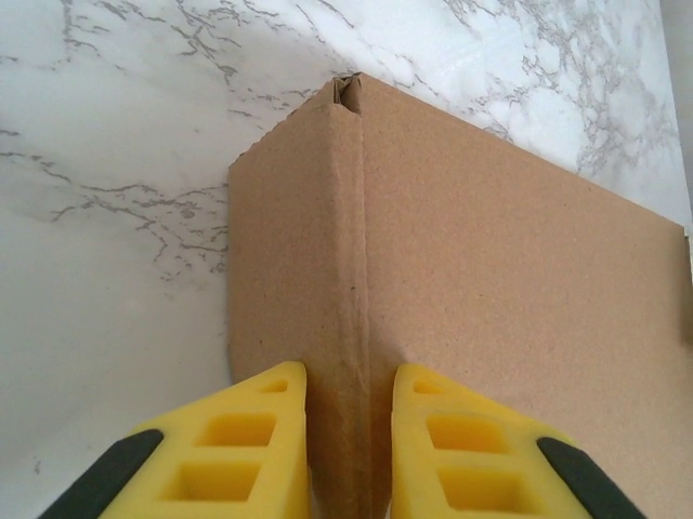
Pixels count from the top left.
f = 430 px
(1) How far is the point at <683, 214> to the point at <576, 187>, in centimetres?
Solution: about 49.2 centimetres
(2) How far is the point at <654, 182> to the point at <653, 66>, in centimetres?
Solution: about 15.6 centimetres
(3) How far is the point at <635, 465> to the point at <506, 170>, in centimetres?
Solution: about 14.0 centimetres
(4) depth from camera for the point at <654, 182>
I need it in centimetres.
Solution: about 44.5 centimetres
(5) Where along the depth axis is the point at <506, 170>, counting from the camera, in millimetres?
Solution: about 126 millimetres
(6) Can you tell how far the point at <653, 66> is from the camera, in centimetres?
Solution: about 49.2 centimetres
